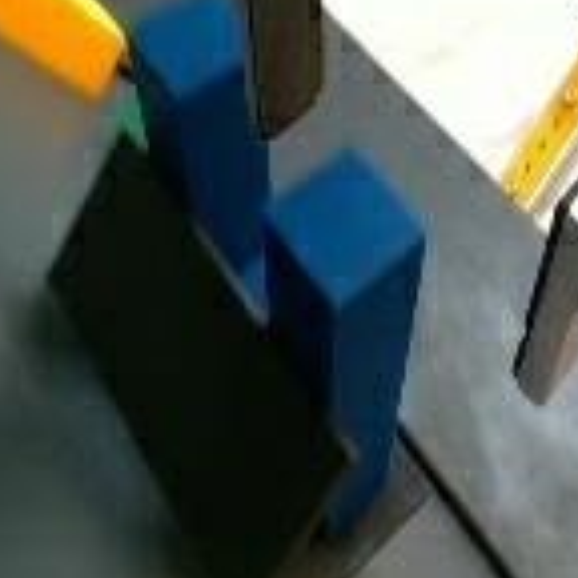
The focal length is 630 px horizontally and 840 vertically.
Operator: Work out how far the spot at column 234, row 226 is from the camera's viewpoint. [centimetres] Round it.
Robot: Looks like 22cm.
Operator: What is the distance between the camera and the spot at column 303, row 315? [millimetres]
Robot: Around 158mm.
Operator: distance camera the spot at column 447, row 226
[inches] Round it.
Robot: Approximately 19in.
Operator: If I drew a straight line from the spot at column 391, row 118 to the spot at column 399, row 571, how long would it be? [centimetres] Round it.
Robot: That's roughly 36cm.
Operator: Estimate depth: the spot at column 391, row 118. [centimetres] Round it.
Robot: The spot at column 391, row 118 sits about 56cm away.
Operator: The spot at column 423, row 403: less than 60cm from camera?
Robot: yes
